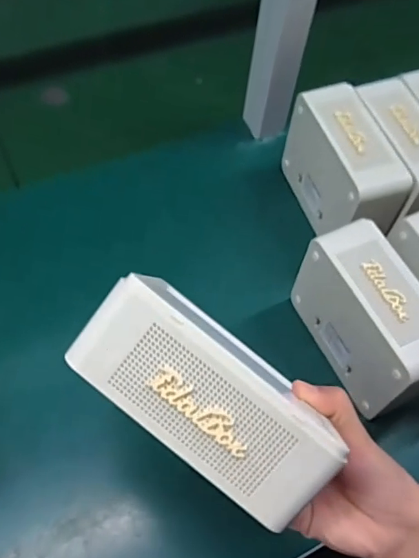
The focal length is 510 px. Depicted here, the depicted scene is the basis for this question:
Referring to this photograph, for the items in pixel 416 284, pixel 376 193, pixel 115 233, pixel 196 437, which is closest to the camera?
pixel 196 437

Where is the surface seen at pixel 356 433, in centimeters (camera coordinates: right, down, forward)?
(8.8, 9.2, 29.6)

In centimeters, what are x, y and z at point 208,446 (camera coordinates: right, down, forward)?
(-0.1, 8.0, 23.5)

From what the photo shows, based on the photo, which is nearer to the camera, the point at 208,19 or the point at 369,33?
the point at 208,19

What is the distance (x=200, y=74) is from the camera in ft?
2.309

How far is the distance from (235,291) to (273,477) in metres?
0.357

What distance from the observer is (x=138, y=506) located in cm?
40.0

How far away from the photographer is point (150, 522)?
394 mm

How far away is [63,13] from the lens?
0.823 meters

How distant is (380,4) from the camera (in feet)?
3.148

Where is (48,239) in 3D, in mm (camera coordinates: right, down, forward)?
(-165, -40, 522)

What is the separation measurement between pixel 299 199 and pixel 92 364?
1.238 feet

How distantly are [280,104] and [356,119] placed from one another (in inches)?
4.61

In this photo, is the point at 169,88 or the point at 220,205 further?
the point at 169,88

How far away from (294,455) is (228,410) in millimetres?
37

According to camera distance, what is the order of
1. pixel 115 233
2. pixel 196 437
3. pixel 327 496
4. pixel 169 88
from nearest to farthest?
pixel 196 437
pixel 327 496
pixel 115 233
pixel 169 88

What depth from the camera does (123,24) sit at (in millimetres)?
836

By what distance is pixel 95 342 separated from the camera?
9.48 inches

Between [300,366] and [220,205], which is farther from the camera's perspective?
[220,205]

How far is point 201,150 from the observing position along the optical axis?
23.13 inches

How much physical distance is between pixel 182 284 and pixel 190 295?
0.016 meters

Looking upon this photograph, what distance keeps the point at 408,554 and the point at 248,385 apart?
16.1cm

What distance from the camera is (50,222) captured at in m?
0.527
